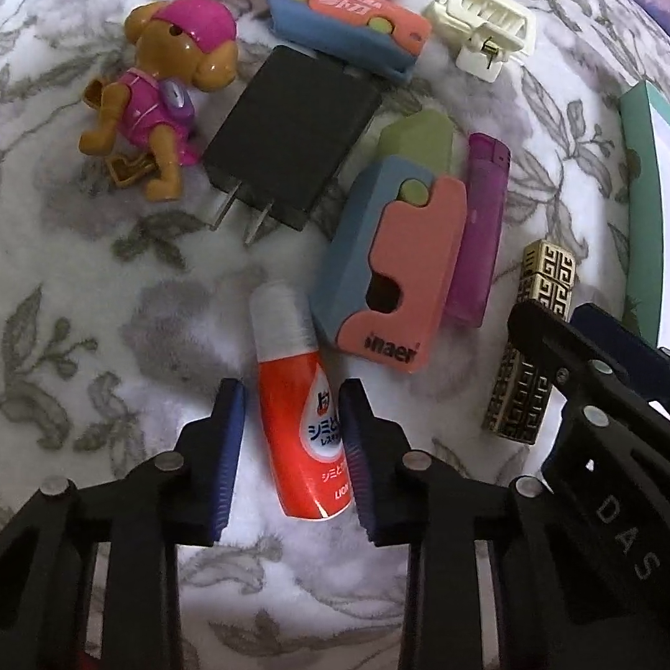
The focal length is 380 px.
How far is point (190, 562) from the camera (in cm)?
11.4
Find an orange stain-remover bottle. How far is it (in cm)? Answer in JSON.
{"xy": [297, 413], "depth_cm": 10.4}
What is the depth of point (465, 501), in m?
0.060
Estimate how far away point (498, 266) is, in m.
0.138
